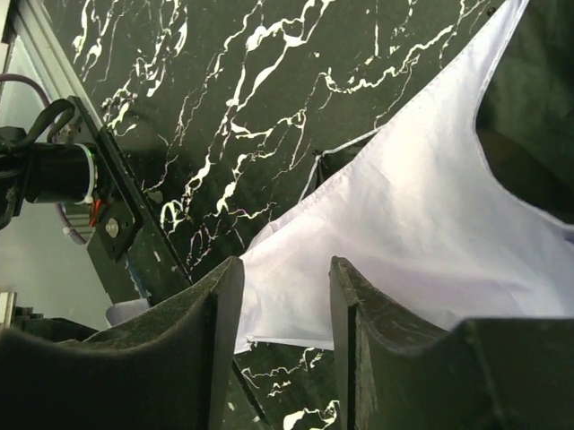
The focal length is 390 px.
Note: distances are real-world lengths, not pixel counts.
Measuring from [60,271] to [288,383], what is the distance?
0.39 meters

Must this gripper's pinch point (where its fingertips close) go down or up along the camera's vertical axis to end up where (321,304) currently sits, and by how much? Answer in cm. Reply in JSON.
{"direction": "down", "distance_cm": 2.7}

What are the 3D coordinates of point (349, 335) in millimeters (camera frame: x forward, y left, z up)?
(83, -14, -26)

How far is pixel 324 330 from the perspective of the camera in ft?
0.66

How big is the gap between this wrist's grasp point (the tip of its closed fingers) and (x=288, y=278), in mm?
61

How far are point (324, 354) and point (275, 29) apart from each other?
8.71 inches

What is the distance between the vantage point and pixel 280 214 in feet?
0.89

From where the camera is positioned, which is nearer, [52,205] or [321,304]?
[321,304]

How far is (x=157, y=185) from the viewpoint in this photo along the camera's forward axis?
364mm

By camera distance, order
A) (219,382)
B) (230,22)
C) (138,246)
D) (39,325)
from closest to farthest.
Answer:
(219,382) < (39,325) < (230,22) < (138,246)

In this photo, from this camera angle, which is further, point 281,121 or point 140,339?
point 281,121

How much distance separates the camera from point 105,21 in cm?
41.0

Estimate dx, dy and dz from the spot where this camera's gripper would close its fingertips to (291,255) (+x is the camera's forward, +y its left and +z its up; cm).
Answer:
(6.0, -0.3, -0.3)

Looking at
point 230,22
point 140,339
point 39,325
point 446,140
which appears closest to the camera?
point 140,339

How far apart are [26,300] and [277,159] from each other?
0.54 metres

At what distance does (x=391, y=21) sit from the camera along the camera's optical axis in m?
0.21

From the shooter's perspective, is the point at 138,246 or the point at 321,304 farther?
the point at 138,246

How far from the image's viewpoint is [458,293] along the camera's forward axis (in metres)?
0.16

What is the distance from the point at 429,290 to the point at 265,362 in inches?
6.27

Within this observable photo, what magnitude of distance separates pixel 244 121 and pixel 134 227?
17.5 centimetres

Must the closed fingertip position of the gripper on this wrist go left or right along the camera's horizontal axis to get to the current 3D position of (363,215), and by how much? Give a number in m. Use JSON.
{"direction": "right", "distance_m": 0.038}

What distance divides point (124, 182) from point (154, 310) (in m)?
0.34

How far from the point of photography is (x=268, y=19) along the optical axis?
0.885 feet

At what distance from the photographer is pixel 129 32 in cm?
38.2

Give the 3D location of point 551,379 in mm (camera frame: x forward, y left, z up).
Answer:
(30, -21, -13)

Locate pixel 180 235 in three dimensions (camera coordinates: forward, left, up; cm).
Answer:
(34.5, 9.3, -1.8)

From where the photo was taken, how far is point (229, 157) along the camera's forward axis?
11.87 inches
